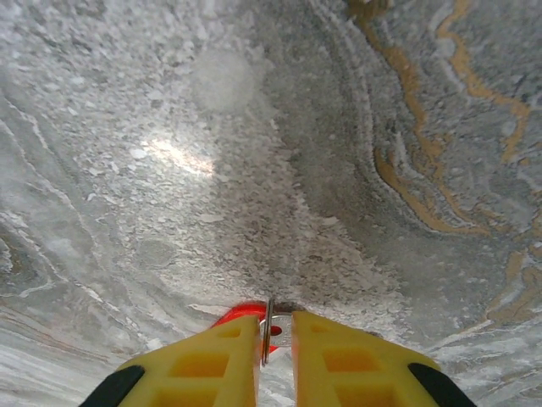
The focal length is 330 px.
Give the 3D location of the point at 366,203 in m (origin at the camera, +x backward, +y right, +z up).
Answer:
(-0.075, 0.021, 0.000)

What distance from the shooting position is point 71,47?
62 millimetres

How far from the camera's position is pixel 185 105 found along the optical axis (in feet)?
0.218

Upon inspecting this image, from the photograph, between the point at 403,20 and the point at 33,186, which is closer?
the point at 403,20

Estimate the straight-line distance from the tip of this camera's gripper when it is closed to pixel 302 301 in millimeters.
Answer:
12

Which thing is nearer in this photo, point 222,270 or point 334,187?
point 334,187

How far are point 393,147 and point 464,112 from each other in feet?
0.045

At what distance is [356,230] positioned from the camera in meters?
0.080

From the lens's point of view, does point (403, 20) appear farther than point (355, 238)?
No

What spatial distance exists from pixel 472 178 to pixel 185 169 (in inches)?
2.44

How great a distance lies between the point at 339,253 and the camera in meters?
0.086

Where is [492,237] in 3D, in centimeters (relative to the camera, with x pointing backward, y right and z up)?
(-7.7, 5.1, -0.8)

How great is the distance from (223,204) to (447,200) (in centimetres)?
5.1

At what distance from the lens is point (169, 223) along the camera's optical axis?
0.086 meters

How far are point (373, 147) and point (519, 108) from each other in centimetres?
2.6

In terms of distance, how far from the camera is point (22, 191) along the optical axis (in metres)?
0.086

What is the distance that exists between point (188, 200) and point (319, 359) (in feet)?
0.152

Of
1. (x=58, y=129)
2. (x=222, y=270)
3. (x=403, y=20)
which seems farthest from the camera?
(x=222, y=270)

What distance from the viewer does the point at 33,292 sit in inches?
4.51

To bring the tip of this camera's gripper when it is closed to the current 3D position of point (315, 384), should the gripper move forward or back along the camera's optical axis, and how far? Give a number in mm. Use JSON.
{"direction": "back", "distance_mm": 35}

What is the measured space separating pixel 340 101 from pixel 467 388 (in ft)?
0.386

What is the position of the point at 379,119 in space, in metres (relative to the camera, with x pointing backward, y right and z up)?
(-0.063, 0.021, 0.016)

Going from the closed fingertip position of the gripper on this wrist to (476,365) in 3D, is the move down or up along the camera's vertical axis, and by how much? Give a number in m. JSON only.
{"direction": "down", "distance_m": 0.018}

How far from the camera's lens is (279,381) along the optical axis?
0.132 m

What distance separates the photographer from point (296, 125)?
0.066 metres

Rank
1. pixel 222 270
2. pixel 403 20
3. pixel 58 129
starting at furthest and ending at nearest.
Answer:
1. pixel 222 270
2. pixel 58 129
3. pixel 403 20

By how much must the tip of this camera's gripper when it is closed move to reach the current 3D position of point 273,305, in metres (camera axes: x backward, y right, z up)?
(-0.009, 0.000, 0.004)
